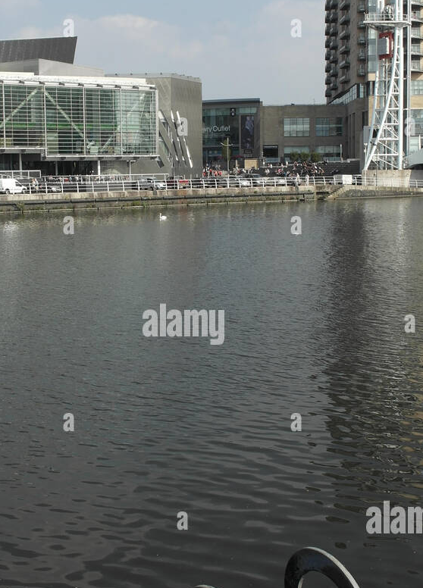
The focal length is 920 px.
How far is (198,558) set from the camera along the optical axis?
939cm

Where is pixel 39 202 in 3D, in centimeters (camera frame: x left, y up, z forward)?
(1341, 711, 7183)

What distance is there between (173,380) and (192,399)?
4.58 feet

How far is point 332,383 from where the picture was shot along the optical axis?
1669cm

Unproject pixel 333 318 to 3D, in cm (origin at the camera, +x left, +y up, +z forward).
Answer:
(-316, -64, 2378)

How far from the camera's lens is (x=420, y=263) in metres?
37.2

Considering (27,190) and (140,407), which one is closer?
(140,407)

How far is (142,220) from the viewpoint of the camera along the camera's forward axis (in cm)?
6763

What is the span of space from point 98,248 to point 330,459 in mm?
32670

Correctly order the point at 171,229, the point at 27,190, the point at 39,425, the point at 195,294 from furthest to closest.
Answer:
1. the point at 27,190
2. the point at 171,229
3. the point at 195,294
4. the point at 39,425

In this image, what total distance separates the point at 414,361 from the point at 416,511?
8.01 meters

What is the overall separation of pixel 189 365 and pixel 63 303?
30.6ft

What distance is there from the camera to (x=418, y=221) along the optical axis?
6300cm

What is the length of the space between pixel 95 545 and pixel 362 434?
5.21 metres

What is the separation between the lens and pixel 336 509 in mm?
10714

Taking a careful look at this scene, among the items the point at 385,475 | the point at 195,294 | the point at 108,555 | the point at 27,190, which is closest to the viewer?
the point at 108,555

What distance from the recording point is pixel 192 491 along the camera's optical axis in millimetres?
11334

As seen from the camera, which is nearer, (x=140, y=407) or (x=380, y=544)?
(x=380, y=544)

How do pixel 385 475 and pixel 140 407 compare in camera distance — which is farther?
pixel 140 407

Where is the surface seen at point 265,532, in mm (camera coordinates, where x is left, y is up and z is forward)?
(-604, -2645, 10038)

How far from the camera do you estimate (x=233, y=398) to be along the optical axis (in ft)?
51.2

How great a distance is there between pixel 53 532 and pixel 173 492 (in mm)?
1759

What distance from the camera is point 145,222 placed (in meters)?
65.0
